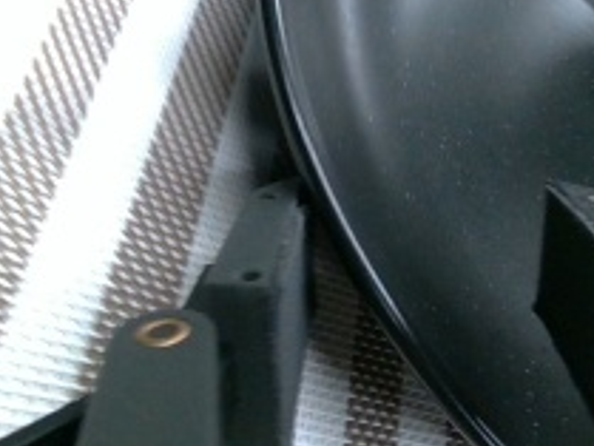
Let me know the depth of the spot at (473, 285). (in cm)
11.9 centimeters.
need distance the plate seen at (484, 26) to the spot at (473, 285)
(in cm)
It comes to 8.5 centimeters.
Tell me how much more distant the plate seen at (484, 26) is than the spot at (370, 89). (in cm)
My estimate is 4.1 centimeters.
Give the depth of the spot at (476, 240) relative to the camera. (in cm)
12.7 centimeters.
